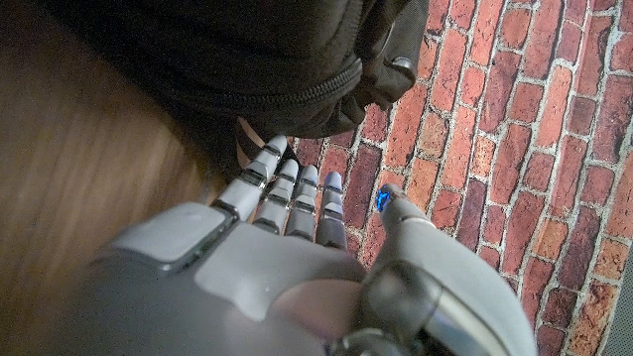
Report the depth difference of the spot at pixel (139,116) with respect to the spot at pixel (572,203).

approximately -37.3 cm

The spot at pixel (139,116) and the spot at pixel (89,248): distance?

approximately 7.3 cm

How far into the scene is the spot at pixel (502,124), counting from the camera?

approximately 52.7 cm

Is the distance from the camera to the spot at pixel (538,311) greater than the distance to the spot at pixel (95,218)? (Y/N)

Y

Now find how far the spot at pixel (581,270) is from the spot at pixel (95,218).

approximately 86.1 cm

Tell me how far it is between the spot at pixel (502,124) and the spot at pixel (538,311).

approximately 43.3 cm

